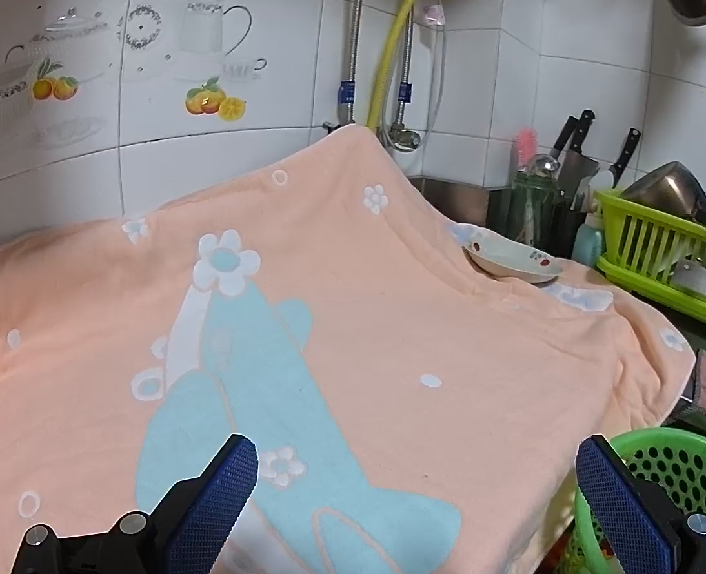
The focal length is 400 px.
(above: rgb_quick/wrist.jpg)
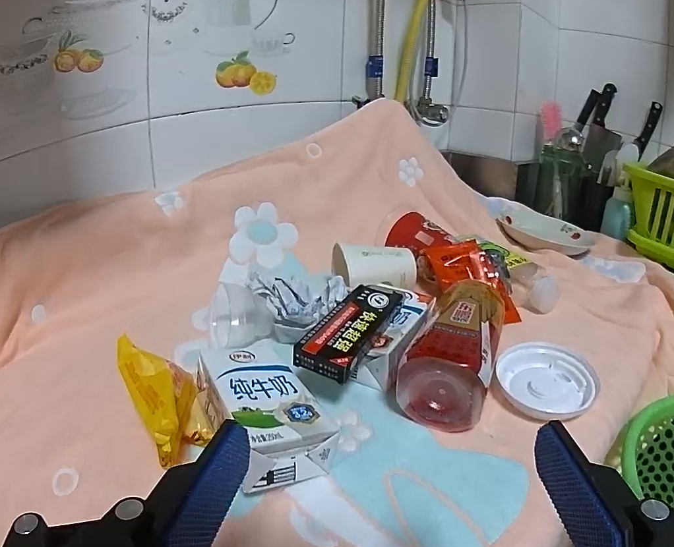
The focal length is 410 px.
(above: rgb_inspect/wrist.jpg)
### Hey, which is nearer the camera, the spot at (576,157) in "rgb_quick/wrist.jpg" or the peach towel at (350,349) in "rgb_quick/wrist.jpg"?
Of the spot at (576,157) in "rgb_quick/wrist.jpg" and the peach towel at (350,349) in "rgb_quick/wrist.jpg", the shallower in depth is the peach towel at (350,349) in "rgb_quick/wrist.jpg".

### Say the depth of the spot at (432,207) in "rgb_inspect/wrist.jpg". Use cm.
The picture puts the spot at (432,207) in "rgb_inspect/wrist.jpg" at a depth of 60.5 centimetres.

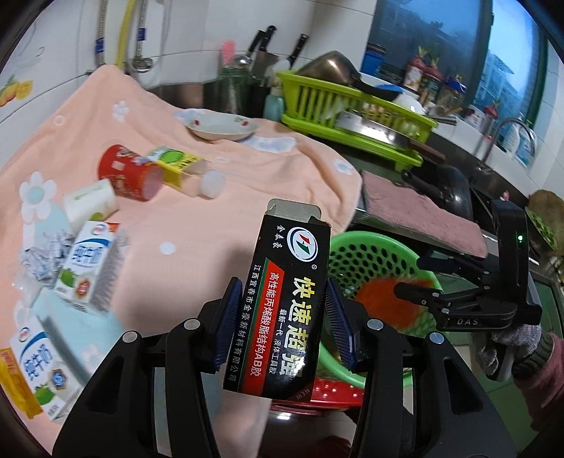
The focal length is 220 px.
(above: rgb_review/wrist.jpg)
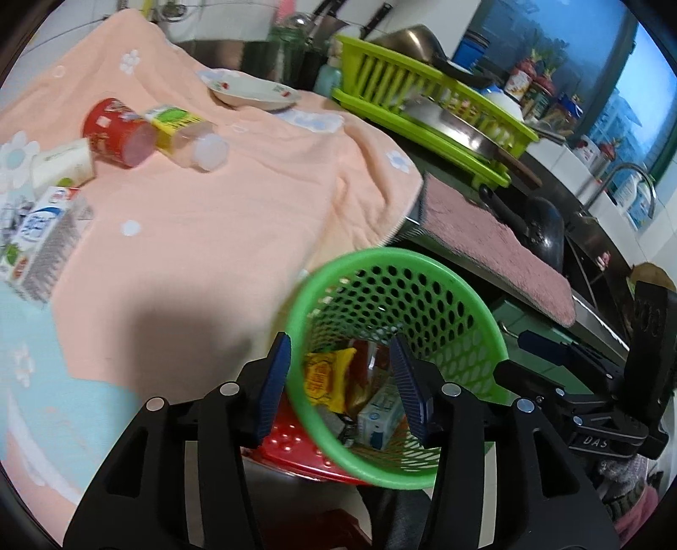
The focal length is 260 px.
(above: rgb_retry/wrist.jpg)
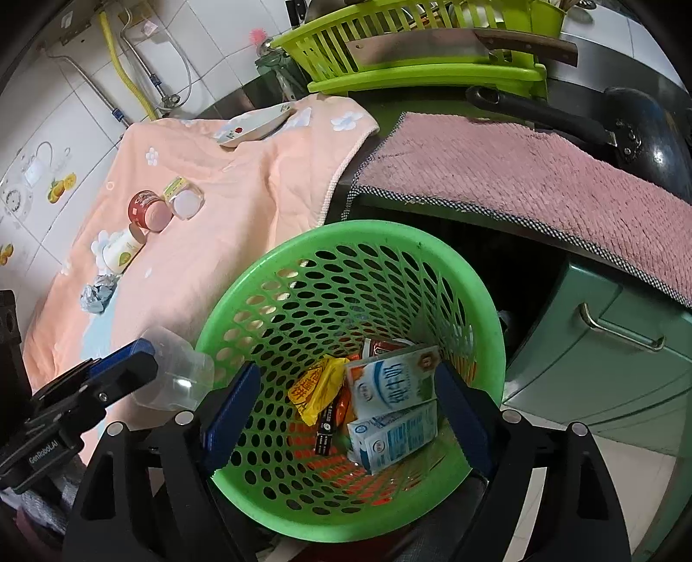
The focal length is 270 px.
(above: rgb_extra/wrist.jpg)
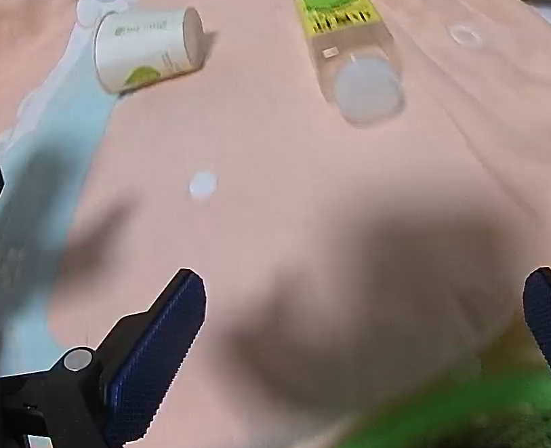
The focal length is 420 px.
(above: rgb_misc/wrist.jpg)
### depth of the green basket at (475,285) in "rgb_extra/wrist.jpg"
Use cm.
The green basket at (475,285) in "rgb_extra/wrist.jpg" sits 16.9 centimetres from the camera.

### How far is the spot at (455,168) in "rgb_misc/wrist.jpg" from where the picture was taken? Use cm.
The distance from the camera to the spot at (455,168) in "rgb_misc/wrist.jpg" is 21.0 centimetres.

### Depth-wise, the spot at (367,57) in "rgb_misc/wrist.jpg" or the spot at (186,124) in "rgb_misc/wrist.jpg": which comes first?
Between the spot at (367,57) in "rgb_misc/wrist.jpg" and the spot at (186,124) in "rgb_misc/wrist.jpg", the one that comes first in depth is the spot at (367,57) in "rgb_misc/wrist.jpg".

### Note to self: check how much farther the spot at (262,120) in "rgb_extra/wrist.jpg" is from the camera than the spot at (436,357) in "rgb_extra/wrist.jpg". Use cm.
How much farther the spot at (262,120) in "rgb_extra/wrist.jpg" is than the spot at (436,357) in "rgb_extra/wrist.jpg" from the camera: 20.5 centimetres.

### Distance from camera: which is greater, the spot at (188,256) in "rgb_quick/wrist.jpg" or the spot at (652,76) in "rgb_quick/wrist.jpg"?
Of the spot at (188,256) in "rgb_quick/wrist.jpg" and the spot at (652,76) in "rgb_quick/wrist.jpg", the one with the larger depth is the spot at (652,76) in "rgb_quick/wrist.jpg".

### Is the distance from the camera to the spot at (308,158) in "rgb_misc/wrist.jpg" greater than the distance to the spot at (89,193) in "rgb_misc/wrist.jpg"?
no

